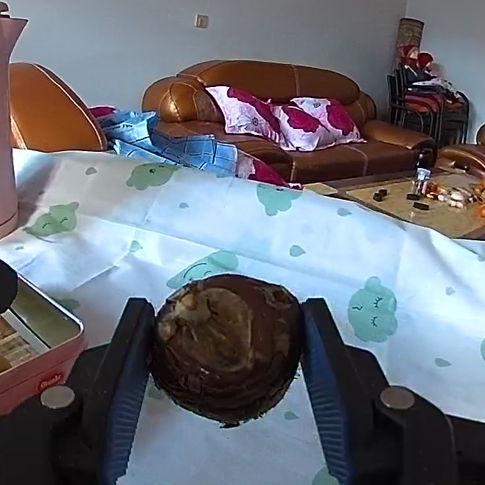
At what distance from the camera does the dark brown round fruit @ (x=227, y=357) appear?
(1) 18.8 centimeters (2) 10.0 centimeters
2
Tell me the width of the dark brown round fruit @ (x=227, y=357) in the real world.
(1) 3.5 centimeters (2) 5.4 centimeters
1
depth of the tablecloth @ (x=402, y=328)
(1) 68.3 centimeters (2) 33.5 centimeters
2
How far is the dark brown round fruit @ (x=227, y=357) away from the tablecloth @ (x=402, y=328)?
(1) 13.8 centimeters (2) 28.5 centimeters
2
